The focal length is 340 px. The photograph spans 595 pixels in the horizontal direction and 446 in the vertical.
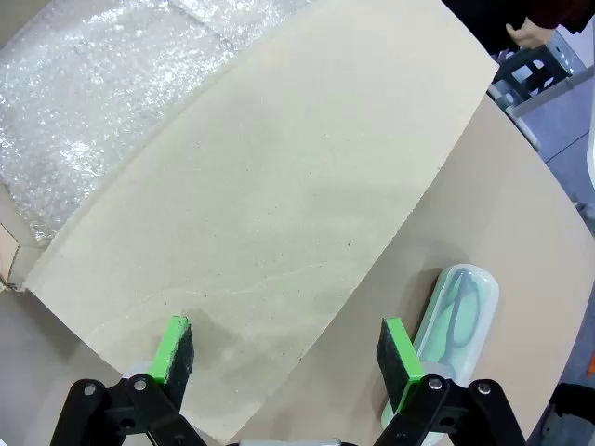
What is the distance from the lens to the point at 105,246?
13.5 cm

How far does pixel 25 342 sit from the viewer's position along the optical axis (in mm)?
199

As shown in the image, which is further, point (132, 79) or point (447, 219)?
point (447, 219)

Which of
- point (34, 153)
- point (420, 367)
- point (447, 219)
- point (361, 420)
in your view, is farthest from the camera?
point (447, 219)

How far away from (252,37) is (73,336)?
28.2 cm

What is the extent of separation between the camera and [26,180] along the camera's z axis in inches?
7.84

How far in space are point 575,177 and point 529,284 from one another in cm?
189.2

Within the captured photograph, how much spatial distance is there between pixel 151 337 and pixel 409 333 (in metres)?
0.21

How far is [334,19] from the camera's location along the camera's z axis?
0.17 m

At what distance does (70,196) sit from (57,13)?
19.2cm

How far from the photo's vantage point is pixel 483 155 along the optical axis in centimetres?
29.5

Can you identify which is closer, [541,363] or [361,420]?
[361,420]

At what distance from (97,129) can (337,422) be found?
0.991 ft

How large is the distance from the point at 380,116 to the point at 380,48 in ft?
0.15

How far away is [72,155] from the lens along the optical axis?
8.40 inches

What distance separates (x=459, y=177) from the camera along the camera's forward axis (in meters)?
0.28

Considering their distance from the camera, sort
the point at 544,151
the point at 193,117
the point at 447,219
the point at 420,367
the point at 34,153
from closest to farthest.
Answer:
the point at 420,367
the point at 193,117
the point at 34,153
the point at 447,219
the point at 544,151

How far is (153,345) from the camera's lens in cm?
13.7

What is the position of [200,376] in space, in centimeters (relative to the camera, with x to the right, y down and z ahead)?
(-4.5, 6.8, 14.1)

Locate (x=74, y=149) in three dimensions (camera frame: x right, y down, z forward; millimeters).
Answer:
(-172, -62, 214)

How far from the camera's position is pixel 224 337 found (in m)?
0.14

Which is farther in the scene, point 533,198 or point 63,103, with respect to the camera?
point 533,198

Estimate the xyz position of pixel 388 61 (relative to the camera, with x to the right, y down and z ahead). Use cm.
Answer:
(5.3, -9.8, 17.5)
